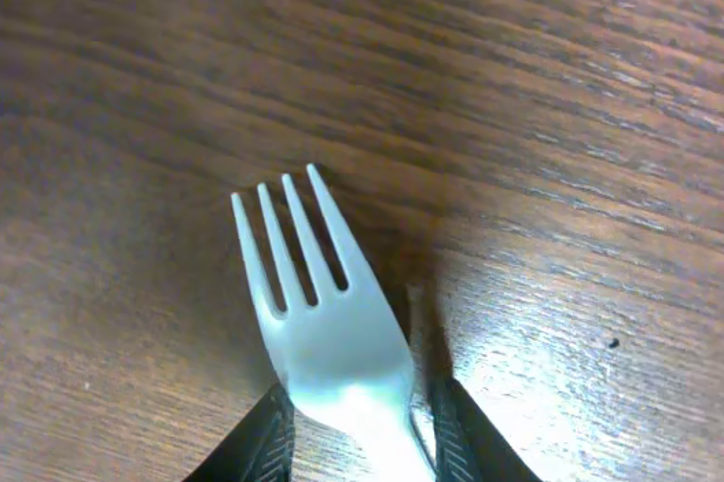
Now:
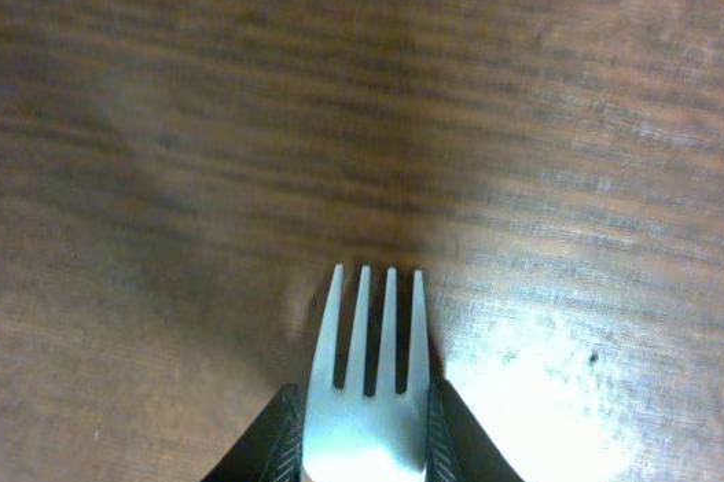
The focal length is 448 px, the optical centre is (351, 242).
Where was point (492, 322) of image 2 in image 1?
[516, 299]
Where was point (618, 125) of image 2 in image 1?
[668, 109]
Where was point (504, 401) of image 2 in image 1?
[520, 382]
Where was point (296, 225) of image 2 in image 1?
[334, 177]
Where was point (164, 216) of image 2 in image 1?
[197, 153]
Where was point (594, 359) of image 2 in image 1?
[613, 346]
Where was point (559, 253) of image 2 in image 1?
[594, 233]
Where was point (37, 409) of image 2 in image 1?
[26, 351]
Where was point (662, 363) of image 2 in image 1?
[680, 355]
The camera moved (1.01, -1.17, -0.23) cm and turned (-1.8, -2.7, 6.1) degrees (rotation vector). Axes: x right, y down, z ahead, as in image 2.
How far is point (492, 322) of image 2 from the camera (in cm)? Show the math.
Same point in image 1: (516, 299)
Lens distortion: small
With the camera's turn undone = (516, 299) rotated by (1.8, 2.7, -6.1) degrees = (544, 266)
Shift in y = 266 - 322 = -56 px
Pixels from centre = 266 - 242 = 24 px
Depth = (focal length * move down - pixels from centre * move ahead) / shift = (448 * (-1.17) - 24 * (-0.23)) / (-56) = (-524.16 - (-5.52)) / (-56) = -518.64 / (-56) = 9.3 cm
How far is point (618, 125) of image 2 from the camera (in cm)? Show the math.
Same point in image 1: (668, 109)
Lens distortion: small
With the camera's turn undone = (668, 109) rotated by (1.8, 2.7, -6.1) degrees = (687, 53)
Shift in y = 53 - 125 = -72 px
Pixels from centre = 53 - 242 = -189 px
Depth = (focal length * move down - pixels from centre * move ahead) / shift = (448 * (-1.17) - (-189) * (-0.23)) / (-72) = (-524.16 - 43.47) / (-72) = -567.63 / (-72) = 7.9 cm
